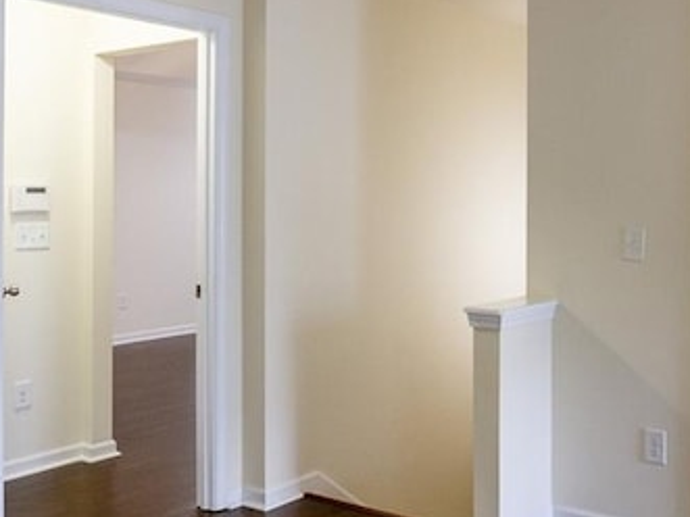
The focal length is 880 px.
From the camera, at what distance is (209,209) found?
390cm

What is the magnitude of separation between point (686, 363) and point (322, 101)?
2.06 m

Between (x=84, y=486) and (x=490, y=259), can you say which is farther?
(x=490, y=259)

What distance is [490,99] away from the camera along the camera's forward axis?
214 inches

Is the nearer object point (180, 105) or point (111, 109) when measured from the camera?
point (111, 109)

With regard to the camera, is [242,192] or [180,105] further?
[180,105]

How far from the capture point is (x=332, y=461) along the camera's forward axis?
435 cm

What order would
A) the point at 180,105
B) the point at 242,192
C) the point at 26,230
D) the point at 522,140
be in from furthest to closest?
the point at 180,105
the point at 522,140
the point at 26,230
the point at 242,192

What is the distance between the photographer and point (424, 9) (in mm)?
4824

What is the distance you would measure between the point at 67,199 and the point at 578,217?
9.05 ft

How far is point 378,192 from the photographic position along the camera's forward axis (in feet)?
14.9

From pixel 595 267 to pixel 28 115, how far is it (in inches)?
117

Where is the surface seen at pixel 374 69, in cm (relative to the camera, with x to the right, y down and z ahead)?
(15, -97, 447)

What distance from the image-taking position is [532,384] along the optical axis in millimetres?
3448

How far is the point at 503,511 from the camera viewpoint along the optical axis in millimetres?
3282

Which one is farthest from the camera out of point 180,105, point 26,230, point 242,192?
point 180,105

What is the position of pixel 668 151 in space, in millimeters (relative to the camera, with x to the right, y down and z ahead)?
(1228, -409, 3199)

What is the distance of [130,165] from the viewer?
8.88m

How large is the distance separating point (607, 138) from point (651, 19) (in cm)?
49

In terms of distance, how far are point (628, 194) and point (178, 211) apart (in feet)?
21.9

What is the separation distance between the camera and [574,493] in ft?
11.5

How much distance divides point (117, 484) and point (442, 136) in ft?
8.18

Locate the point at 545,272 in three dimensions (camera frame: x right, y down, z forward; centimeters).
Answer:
(83, 6, 358)
